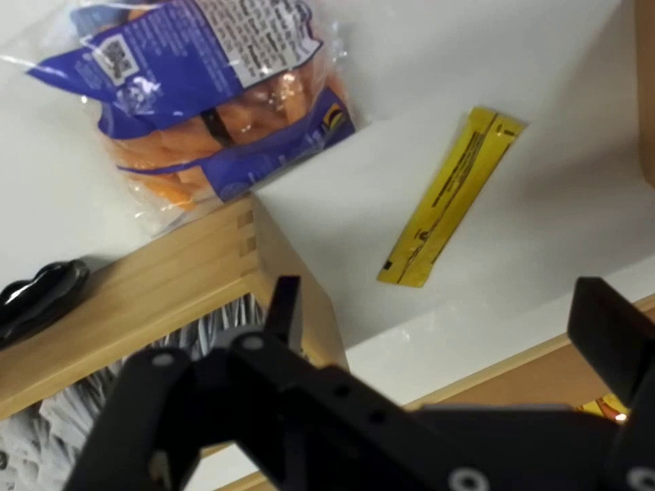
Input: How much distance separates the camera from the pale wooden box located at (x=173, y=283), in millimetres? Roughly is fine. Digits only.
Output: 211
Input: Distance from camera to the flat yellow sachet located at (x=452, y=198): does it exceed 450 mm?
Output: No
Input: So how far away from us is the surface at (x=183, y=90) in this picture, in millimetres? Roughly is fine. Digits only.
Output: 175
